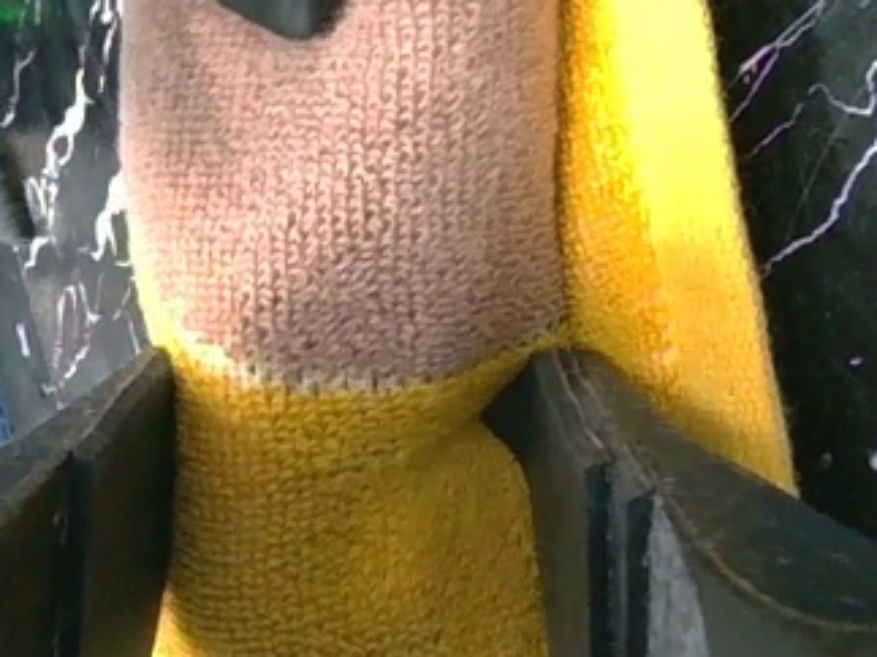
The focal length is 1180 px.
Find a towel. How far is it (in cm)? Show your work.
Pixel: (427, 183)
Opposite edges: (126, 190), (731, 161)
Apparent size = √((731 - 126)² + (190 - 161)²) = 606 px
Physical size ≈ 7.1 cm
Distance = focal length · physical size / apparent size = 1180 · 7.1 / 606 = 13.8 cm
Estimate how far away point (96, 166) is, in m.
0.31
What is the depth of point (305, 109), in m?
0.13
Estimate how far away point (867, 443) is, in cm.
12.4
